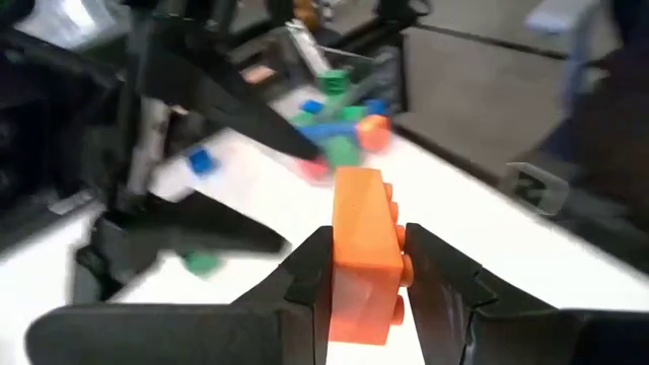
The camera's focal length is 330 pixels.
**How wide should I open the fingers to get around the green block at 335,79 (inches)? Tell me briefly.**
Close to 1.6 inches.

**Between the long red-orange block at 372,268 and the green block at 335,79, which is nearer the lens? Tell me briefly.**
Looks like the long red-orange block.

